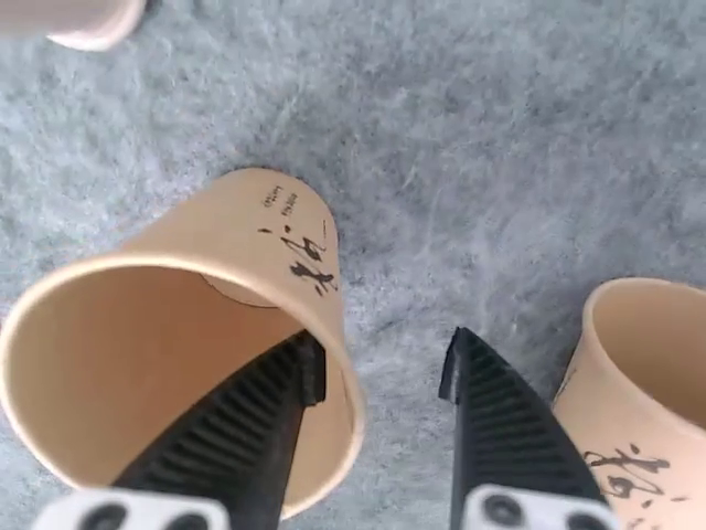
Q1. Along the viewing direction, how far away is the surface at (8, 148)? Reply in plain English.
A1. The camera's distance to the surface at (8, 148) comes out to 167mm.

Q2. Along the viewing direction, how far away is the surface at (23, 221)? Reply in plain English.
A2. The camera's distance to the surface at (23, 221) comes out to 178mm.

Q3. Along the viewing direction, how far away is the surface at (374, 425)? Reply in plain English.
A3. The camera's distance to the surface at (374, 425) comes out to 215mm.

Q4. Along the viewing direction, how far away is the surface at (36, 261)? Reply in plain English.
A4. The camera's distance to the surface at (36, 261) comes out to 186mm.

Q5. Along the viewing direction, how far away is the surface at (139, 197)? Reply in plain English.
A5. The camera's distance to the surface at (139, 197) comes out to 173mm.

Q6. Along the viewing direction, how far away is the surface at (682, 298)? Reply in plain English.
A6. The camera's distance to the surface at (682, 298) comes out to 176mm.

